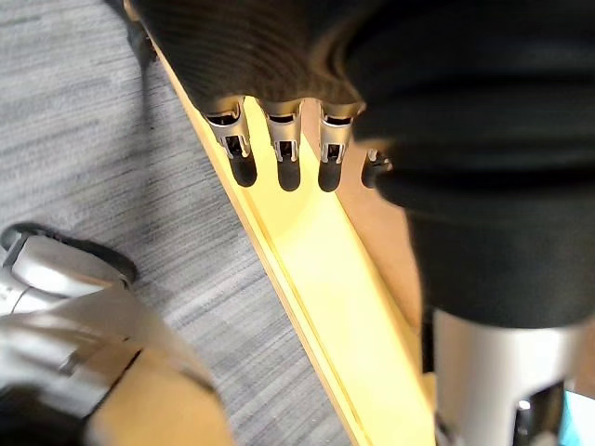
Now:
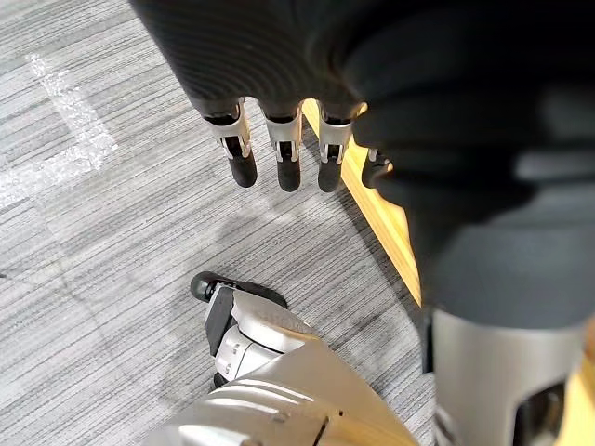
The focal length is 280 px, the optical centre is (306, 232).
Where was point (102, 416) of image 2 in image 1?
out of view
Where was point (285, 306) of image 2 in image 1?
[135, 272]
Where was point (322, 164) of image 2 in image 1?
on the gripper
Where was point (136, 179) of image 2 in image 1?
out of view
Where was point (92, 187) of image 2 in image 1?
out of view
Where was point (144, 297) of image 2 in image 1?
out of view
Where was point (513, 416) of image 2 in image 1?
on the gripper
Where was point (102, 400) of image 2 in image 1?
out of view
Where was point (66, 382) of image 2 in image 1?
out of view
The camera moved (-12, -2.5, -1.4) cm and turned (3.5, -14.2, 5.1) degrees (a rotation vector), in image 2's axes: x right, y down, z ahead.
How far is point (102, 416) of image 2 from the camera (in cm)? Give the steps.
Same point in image 1: out of view, so can't triangulate
Depth ≈ 49.5 cm
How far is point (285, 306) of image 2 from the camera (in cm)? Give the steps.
Same point in image 1: (135, 272)
Lens distortion: small
Without the rotation = (135, 272) rotated by (-3.5, 14.2, -5.1) degrees = (222, 295)
Shift in x = 222 - 285 = -63 px
Pixels from centre = 222 - 306 = -84 px
Depth = (focal length × move right - pixels from centre × move ahead) / shift = (280 × (-12) - (-84) × (-1.4)) / (-63) = (-3360 - 117.6) / (-63) = -3477.6 / (-63) = 55.2 cm
